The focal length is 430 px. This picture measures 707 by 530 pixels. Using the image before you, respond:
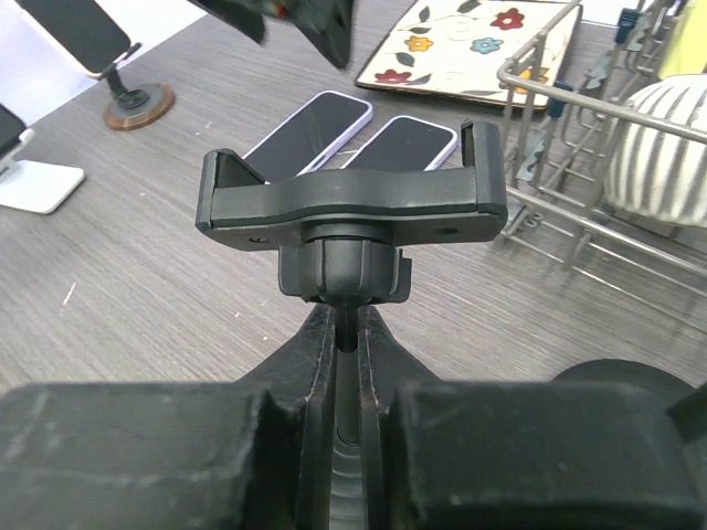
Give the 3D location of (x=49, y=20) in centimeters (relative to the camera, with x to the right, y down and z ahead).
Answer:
(-31.9, -25.4, 44.6)

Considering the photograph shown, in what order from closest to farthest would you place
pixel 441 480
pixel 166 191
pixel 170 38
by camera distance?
pixel 441 480, pixel 166 191, pixel 170 38

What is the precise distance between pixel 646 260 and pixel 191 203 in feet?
1.31

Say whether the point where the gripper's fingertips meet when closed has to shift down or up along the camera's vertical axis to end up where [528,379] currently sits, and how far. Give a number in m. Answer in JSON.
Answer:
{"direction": "down", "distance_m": 0.057}

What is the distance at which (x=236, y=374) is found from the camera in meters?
0.31

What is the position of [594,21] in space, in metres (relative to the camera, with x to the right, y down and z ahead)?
(0.288, -0.292, 0.514)

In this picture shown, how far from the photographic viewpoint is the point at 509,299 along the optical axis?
1.039 feet

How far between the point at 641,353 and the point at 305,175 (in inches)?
10.91

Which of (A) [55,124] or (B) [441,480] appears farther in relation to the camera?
(A) [55,124]

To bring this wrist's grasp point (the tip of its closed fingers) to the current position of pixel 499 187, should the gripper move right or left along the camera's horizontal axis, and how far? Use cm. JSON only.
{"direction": "right", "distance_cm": 3.6}

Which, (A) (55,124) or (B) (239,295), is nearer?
(B) (239,295)

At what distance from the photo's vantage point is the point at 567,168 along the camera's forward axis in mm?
358

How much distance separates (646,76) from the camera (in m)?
0.39

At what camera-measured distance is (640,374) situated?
25.8 centimetres

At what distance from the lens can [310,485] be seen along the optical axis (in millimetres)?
70

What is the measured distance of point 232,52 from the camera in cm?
60.5

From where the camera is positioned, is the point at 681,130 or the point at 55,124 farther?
the point at 55,124

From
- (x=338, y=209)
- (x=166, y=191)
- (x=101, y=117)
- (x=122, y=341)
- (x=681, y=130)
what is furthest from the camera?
(x=101, y=117)

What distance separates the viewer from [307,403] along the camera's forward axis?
6.7 cm

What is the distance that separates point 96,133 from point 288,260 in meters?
0.54

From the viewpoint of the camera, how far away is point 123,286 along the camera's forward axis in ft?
1.25

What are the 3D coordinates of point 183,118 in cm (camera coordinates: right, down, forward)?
(-20.9, -17.8, 52.4)

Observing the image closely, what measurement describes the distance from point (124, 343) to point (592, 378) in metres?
0.34

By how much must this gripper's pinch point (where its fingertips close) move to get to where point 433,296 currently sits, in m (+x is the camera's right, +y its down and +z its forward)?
(0.062, 0.006, 0.179)

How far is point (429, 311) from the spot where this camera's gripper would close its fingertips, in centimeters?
18.1

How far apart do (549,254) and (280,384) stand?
30.0cm

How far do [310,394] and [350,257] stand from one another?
1.52 inches
